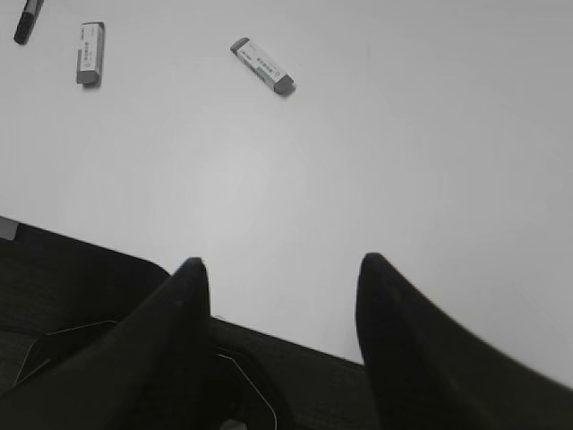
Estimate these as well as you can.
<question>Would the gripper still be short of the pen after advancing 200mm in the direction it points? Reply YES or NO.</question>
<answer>YES</answer>
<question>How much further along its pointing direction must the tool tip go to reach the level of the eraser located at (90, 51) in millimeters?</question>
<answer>284mm</answer>
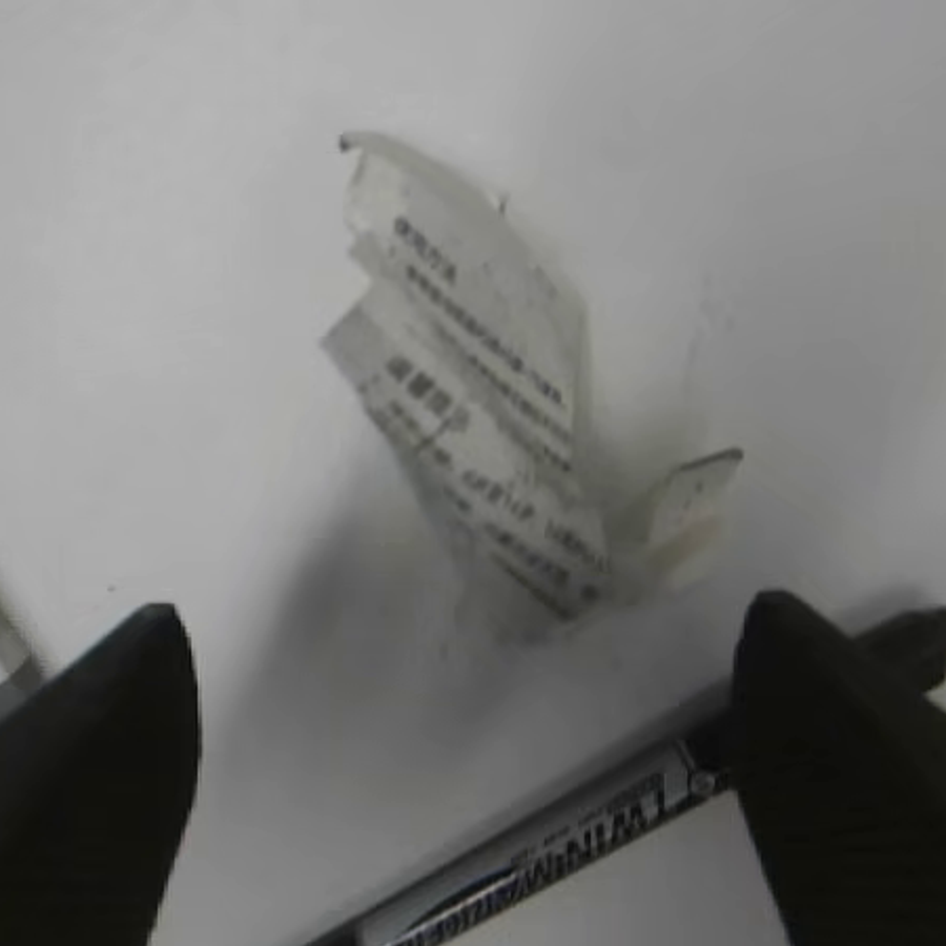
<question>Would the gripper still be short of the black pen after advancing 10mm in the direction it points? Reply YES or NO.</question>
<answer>YES</answer>
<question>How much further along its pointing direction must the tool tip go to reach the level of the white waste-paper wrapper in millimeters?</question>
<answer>14mm</answer>
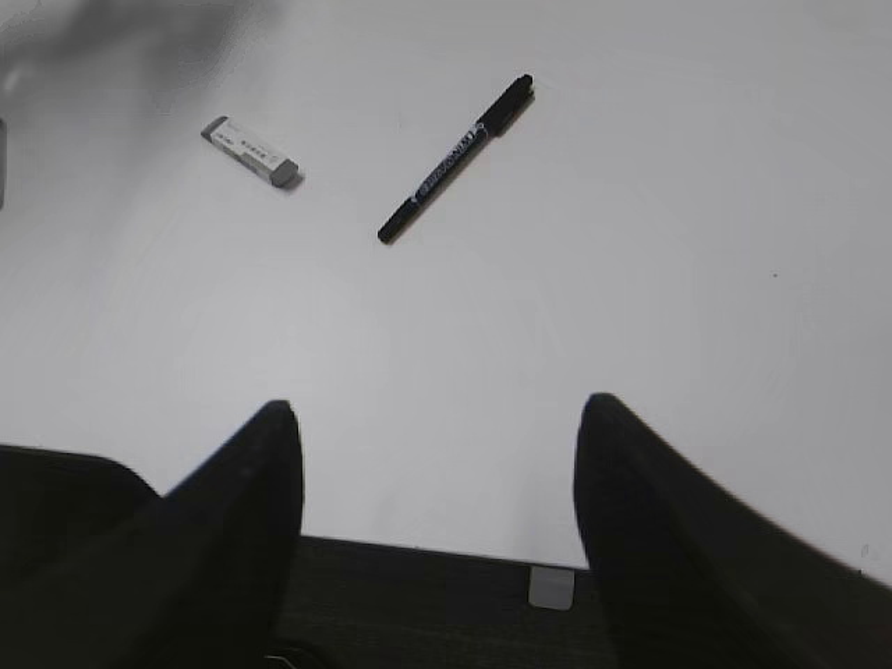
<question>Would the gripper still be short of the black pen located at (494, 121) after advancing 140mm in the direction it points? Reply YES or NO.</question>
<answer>YES</answer>
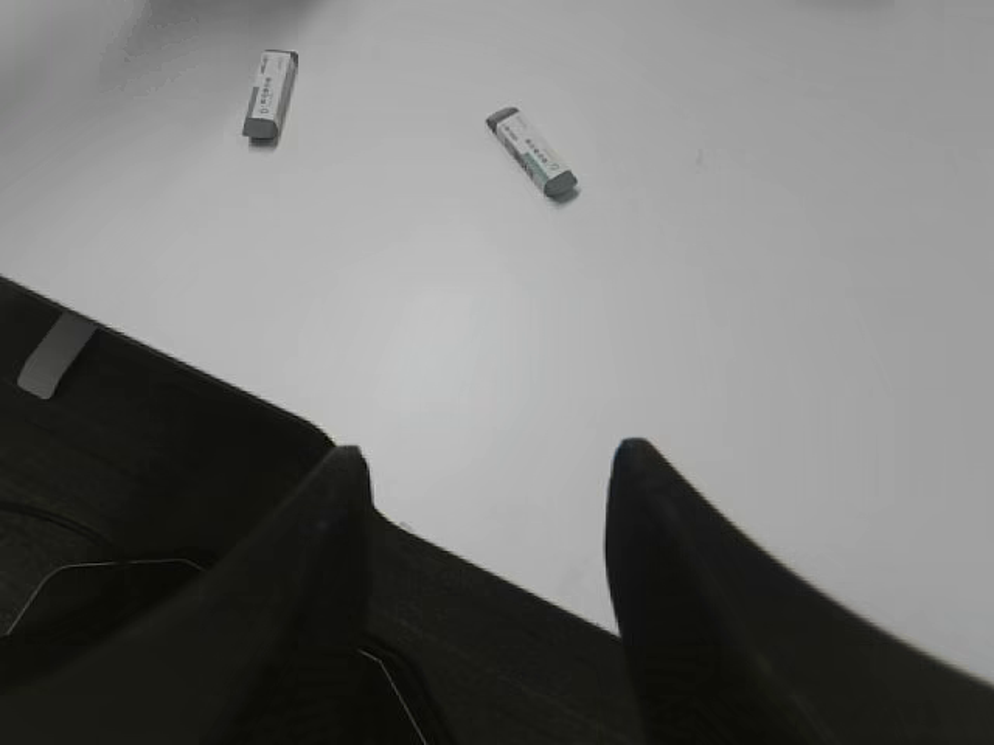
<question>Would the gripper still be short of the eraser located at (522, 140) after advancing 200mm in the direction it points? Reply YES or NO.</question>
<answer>YES</answer>
